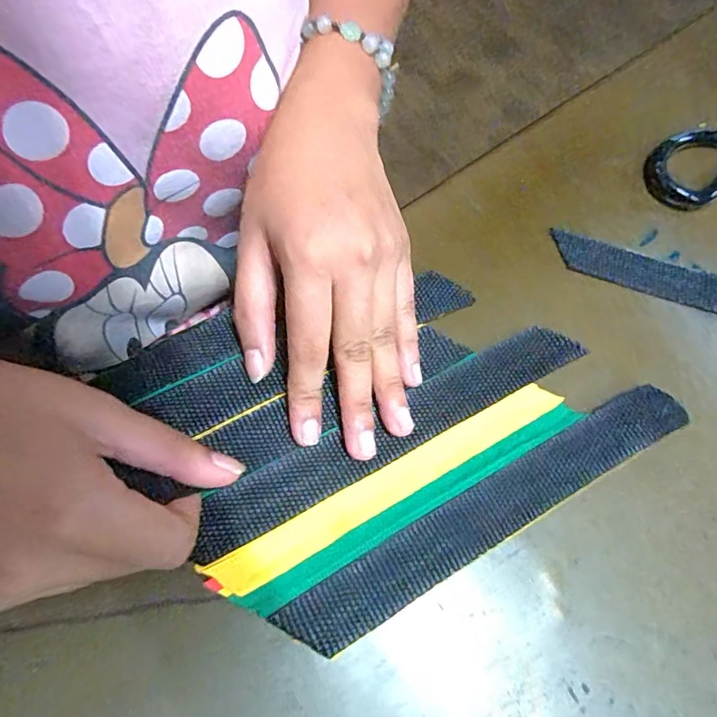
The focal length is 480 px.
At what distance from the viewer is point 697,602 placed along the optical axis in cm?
20.2

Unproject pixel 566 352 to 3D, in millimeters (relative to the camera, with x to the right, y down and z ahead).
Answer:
(103, -3, 239)

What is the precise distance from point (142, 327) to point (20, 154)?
0.136 metres

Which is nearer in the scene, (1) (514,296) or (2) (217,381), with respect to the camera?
(2) (217,381)

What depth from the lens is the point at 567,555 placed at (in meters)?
0.209

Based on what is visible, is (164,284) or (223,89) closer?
(223,89)

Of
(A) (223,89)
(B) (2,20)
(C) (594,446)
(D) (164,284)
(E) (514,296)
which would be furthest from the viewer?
(E) (514,296)

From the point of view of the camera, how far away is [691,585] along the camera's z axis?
0.205 m

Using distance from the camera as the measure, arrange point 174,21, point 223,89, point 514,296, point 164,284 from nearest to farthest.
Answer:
point 174,21 → point 223,89 → point 164,284 → point 514,296

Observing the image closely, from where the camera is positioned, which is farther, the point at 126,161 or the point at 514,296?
the point at 514,296

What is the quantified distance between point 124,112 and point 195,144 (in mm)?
32

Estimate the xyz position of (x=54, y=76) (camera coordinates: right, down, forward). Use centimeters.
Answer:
(-10.7, -9.9, 17.0)

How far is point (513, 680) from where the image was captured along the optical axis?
0.190m

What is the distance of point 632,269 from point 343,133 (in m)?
0.180

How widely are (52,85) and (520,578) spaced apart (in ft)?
0.867

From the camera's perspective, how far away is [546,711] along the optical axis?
187 millimetres

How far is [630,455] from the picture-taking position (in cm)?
22.6

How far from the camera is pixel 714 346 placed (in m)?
0.259

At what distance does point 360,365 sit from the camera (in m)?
0.212

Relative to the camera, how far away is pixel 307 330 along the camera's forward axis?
0.198m

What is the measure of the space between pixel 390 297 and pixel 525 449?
3.74 inches

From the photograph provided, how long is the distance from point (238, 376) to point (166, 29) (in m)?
0.138

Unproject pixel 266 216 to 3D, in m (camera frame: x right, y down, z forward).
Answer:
(-0.039, -0.060, 0.205)
